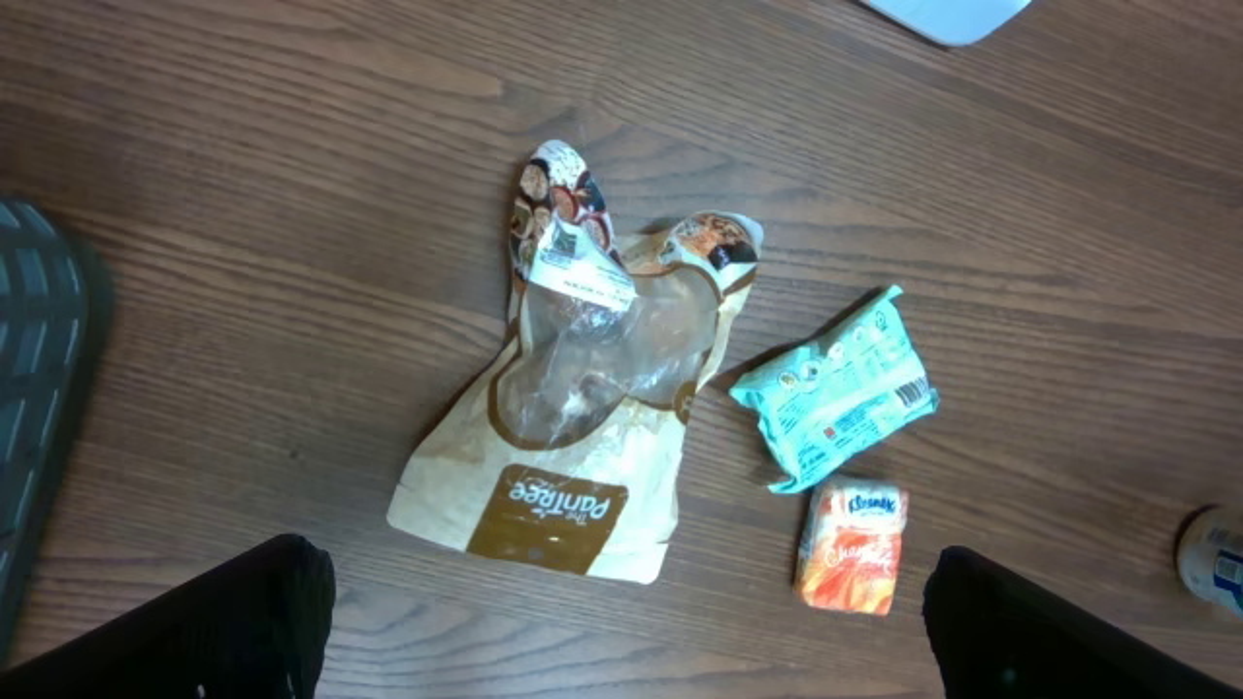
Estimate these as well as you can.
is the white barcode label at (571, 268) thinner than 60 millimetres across yep
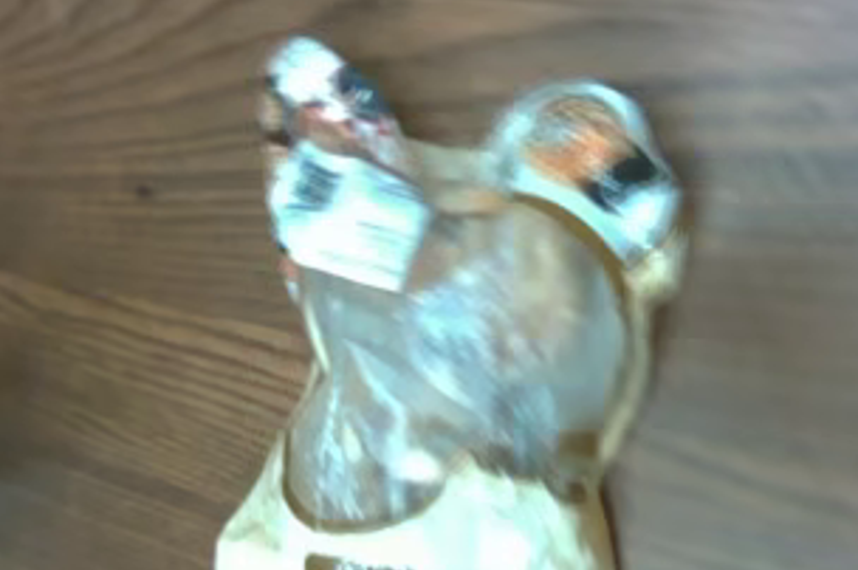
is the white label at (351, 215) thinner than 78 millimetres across yep
